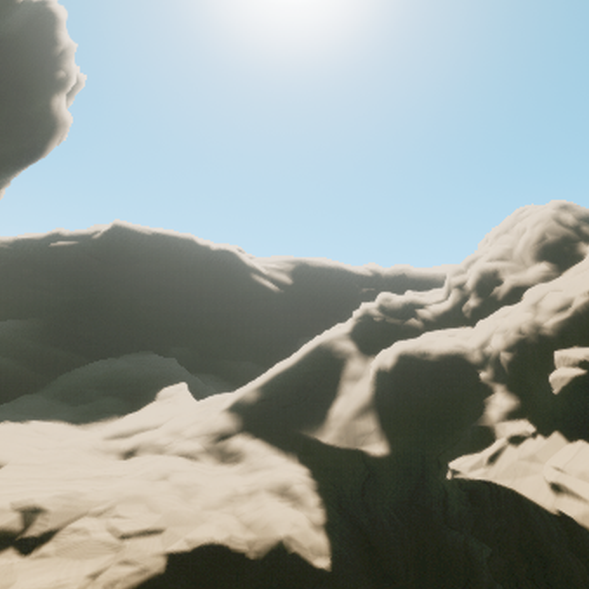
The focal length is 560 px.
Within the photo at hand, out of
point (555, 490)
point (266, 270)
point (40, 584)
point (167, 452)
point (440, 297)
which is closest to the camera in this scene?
point (555, 490)

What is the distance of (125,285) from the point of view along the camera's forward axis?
166 ft

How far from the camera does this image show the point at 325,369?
32140 millimetres

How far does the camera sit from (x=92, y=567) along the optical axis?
65.3 ft

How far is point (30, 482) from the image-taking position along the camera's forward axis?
78.8 ft

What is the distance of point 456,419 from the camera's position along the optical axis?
24.1 metres

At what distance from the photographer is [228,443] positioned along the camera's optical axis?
93.2 ft

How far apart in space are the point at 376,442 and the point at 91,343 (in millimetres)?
29281

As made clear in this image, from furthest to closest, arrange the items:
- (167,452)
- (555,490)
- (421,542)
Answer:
(167,452) → (421,542) → (555,490)

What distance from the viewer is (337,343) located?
33.1 metres

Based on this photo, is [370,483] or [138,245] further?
[138,245]

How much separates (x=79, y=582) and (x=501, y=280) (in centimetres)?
2272

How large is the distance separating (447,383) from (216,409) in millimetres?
12720

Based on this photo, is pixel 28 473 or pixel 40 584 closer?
pixel 40 584

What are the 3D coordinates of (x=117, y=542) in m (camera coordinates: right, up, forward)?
(-5.76, -8.33, 21.01)

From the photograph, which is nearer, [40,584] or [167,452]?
[40,584]

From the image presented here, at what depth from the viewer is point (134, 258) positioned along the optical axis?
49.4 m

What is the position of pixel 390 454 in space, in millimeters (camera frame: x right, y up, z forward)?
(4278, -6803, 24250)

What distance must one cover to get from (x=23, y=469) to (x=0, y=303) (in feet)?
92.7

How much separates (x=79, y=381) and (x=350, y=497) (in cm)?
2069

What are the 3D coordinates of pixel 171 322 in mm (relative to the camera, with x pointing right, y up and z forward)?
(-10440, -2229, 52212)

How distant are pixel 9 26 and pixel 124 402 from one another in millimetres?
20800

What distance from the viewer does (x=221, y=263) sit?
5227 cm
